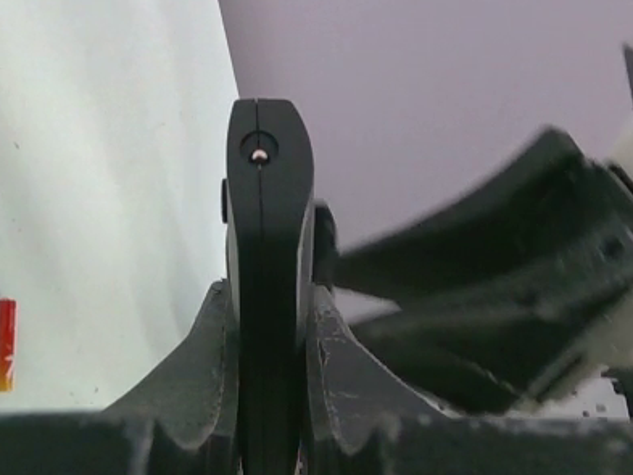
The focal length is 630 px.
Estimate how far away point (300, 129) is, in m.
0.101
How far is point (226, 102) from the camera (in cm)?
65.8
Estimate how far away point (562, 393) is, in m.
0.252
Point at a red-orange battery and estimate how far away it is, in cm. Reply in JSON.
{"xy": [5, 309], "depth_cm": 30.2}
